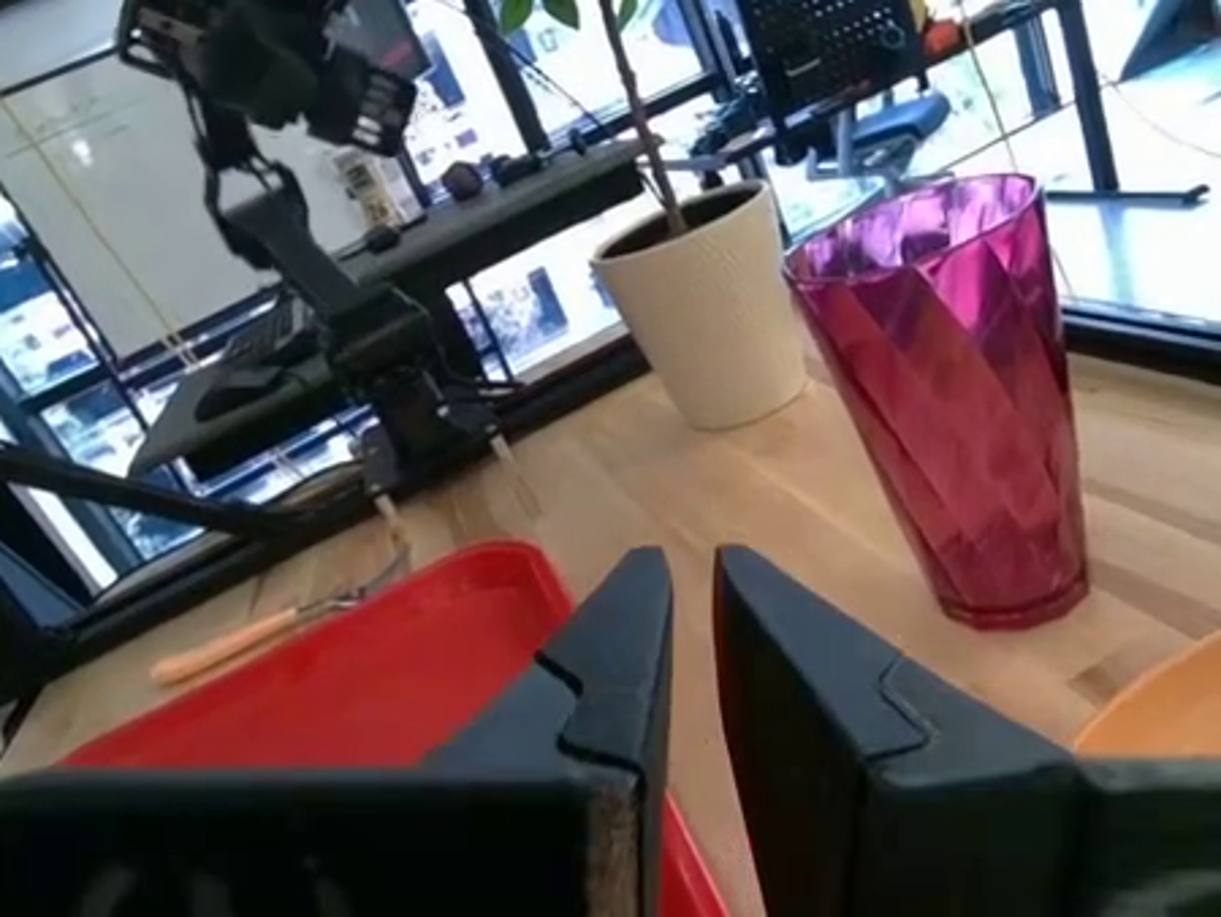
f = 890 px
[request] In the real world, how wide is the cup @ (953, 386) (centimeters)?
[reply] Something like 7.3 cm.
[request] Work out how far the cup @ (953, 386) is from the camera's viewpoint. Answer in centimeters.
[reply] About 29.4 cm.
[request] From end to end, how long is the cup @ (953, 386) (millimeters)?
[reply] It's about 171 mm long.
